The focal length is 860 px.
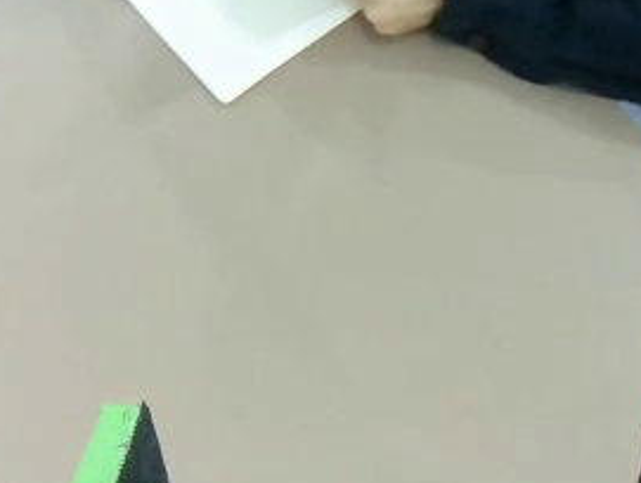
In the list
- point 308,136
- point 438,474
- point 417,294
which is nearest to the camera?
point 438,474

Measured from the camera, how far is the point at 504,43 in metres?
0.605

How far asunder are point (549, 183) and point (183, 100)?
0.278 m

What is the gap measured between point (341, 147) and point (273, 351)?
15.6cm

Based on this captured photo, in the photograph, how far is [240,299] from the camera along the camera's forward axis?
58.2cm

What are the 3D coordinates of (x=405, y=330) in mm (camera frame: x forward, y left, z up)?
(573, -56, -59)

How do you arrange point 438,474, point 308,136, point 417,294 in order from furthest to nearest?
point 308,136 > point 417,294 > point 438,474

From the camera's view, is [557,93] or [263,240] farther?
[557,93]

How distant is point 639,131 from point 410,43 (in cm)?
19.0

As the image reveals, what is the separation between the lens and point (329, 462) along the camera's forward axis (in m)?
0.543

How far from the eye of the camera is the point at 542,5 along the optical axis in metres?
0.591

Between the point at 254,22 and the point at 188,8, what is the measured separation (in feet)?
0.183

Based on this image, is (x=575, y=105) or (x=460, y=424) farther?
(x=575, y=105)

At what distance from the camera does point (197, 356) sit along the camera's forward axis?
0.569 metres

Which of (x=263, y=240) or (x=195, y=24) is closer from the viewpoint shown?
(x=263, y=240)

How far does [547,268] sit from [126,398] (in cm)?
30.1

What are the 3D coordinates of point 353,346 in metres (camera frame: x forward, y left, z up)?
(0.570, -0.021, -0.070)

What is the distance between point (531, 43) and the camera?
598 mm

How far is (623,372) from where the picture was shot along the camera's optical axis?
22.02 inches

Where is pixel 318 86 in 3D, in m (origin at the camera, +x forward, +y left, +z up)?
(0.638, 0.003, 0.115)

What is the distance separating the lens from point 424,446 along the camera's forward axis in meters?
0.545

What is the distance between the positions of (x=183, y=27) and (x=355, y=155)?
0.174m

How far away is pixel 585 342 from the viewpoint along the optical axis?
567 mm
